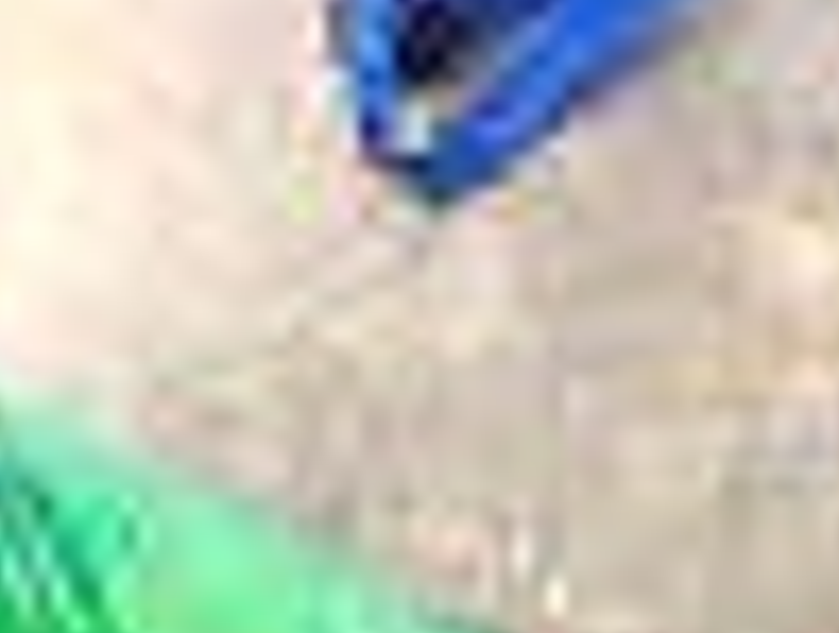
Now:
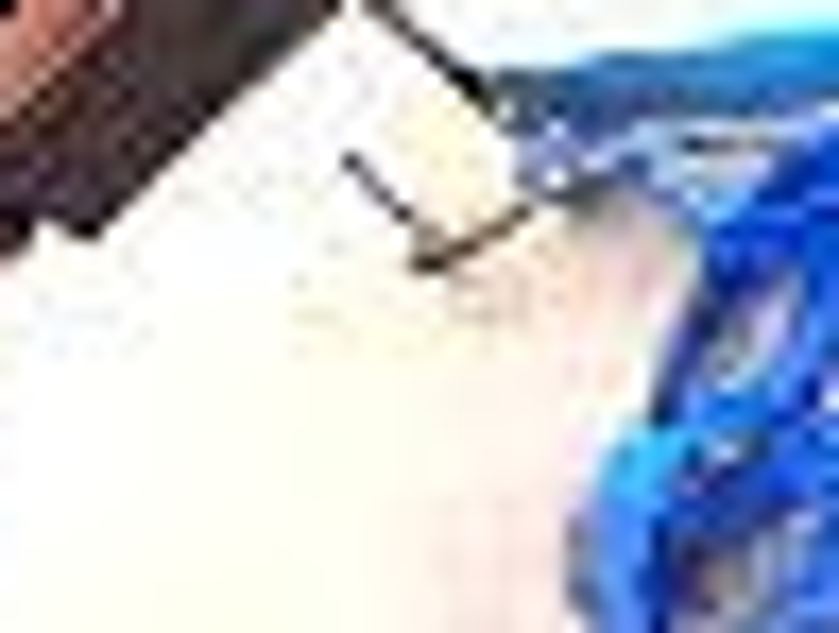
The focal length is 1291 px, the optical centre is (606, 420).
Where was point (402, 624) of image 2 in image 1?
[176, 84]
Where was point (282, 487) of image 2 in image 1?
out of view
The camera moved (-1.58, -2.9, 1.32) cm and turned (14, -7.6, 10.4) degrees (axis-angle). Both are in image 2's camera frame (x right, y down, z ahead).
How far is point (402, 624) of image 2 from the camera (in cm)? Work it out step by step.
Same point in image 1: (176, 84)
Lens distortion: too large to triangulate
Depth: about 23.1 cm
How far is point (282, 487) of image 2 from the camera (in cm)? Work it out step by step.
Same point in image 1: out of view, so can't triangulate
Depth: about 27.3 cm
